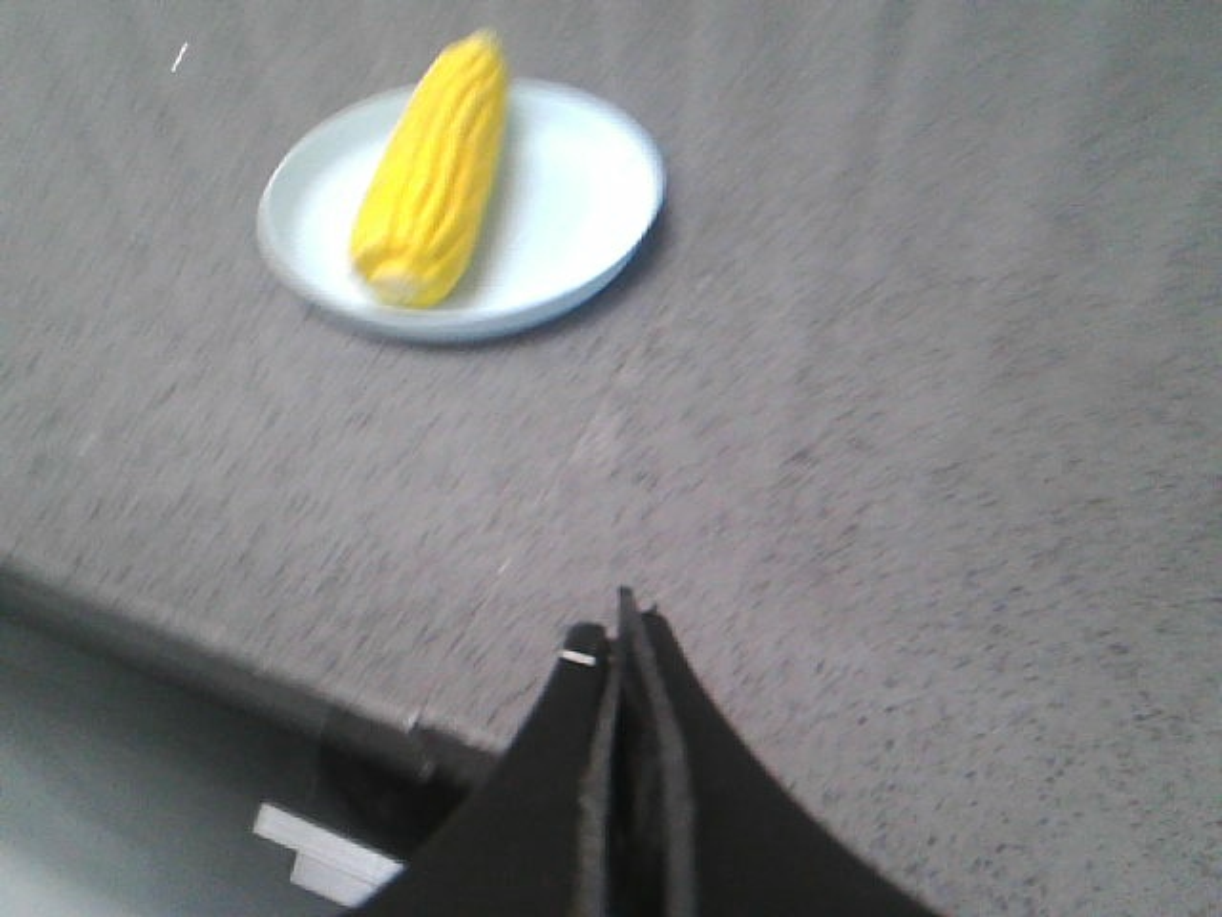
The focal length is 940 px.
Question: Teleop here, how wide is the corn so I can set the jaws? A rough figure will do.
Answer: 5 cm, roughly.

